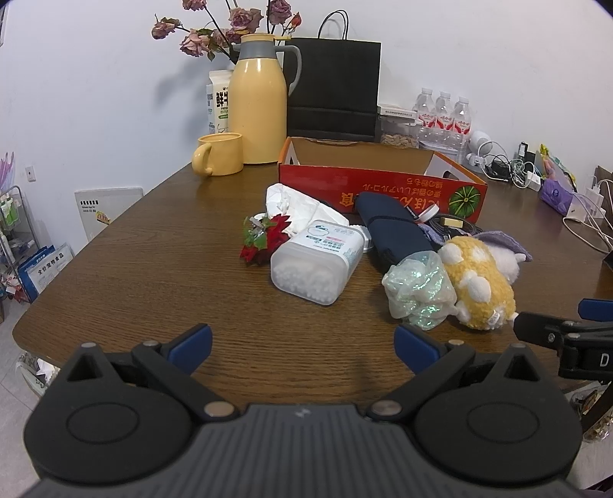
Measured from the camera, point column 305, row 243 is 259 mm away.
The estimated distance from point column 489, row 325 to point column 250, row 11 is 744 mm.
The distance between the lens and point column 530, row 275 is 302 mm.
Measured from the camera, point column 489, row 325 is 203 mm away.
